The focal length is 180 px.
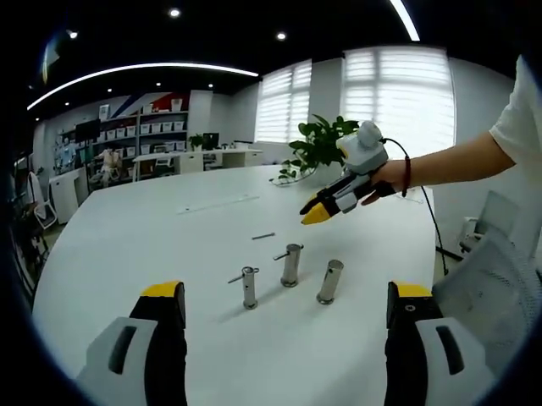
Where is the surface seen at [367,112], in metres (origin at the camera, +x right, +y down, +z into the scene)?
(1.205, -1.333, 2.088)

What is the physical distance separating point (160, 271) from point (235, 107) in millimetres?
5783

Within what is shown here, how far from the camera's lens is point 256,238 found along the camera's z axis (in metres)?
0.365

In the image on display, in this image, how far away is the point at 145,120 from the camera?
335.0cm

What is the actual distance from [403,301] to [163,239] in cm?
40.2

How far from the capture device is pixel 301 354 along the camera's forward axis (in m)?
0.141

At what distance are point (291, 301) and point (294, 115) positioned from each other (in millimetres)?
3561

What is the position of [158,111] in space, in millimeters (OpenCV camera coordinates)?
(-3421, -2624, 3510)

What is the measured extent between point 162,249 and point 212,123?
557.5cm

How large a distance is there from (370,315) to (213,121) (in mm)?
5834

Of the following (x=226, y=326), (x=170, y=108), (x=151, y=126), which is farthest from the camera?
(x=170, y=108)

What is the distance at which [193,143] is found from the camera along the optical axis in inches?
115.18

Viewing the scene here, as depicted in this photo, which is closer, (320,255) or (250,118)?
(320,255)

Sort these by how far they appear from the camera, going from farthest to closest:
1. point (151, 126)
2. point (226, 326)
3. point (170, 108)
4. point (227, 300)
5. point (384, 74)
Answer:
point (170, 108)
point (151, 126)
point (384, 74)
point (227, 300)
point (226, 326)

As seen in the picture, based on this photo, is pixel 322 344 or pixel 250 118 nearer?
pixel 322 344

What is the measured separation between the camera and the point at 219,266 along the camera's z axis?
0.885ft

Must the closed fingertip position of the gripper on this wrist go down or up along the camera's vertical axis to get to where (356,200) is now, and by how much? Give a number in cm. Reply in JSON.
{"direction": "up", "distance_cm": 6.7}

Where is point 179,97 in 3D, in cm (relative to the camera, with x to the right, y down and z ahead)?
(-304.3, -321.3, 390.1)

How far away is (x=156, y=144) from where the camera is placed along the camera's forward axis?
12.312 feet

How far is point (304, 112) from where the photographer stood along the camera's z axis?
2.998 meters

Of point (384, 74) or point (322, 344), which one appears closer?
point (322, 344)

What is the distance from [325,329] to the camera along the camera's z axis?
17.4 centimetres

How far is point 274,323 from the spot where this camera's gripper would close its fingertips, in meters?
0.106

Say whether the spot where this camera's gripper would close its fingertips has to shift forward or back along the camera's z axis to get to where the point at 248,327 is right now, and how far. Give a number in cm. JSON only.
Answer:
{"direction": "forward", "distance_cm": 5.5}

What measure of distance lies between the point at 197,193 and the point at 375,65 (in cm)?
284.7

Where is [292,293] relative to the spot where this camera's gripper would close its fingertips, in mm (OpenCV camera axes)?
(10, 65, 116)

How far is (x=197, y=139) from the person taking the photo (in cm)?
295.3
